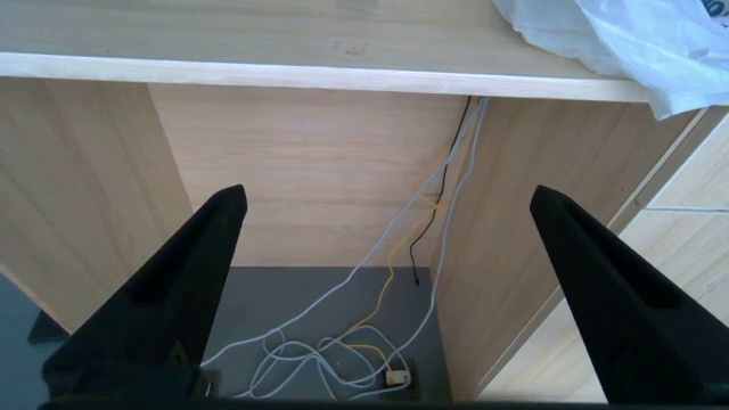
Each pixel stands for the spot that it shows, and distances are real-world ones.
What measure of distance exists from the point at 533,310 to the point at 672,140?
34.9 cm

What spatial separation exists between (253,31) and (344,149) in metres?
0.623

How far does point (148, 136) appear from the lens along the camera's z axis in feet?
2.633

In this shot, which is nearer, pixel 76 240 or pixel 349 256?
pixel 76 240

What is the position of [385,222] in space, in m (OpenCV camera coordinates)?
(0.064, 0.030, 1.131)

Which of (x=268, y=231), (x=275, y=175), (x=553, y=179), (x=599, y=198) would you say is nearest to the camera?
(x=599, y=198)

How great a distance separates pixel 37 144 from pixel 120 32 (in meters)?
0.345

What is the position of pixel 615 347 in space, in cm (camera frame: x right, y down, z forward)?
(5.9, 3.1, 8.7)

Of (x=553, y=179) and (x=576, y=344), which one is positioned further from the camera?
(x=576, y=344)

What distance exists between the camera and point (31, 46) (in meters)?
0.263

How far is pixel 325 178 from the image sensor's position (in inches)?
39.26

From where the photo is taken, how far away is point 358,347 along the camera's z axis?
1.108 meters

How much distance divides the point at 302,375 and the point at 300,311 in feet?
0.628

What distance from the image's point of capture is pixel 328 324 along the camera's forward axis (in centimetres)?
115.1

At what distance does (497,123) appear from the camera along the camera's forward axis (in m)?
0.769

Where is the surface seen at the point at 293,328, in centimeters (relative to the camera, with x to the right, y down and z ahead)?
(-21.5, 35.2, 114.0)

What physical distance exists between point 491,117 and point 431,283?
62.8 centimetres

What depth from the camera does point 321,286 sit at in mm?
1226

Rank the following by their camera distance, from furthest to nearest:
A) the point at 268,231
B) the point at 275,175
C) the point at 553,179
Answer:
the point at 268,231 > the point at 275,175 > the point at 553,179

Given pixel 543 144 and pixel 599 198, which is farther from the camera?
pixel 543 144

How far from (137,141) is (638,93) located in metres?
0.824

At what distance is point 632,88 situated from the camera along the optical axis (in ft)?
0.956

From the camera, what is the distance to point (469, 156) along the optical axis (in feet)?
2.960
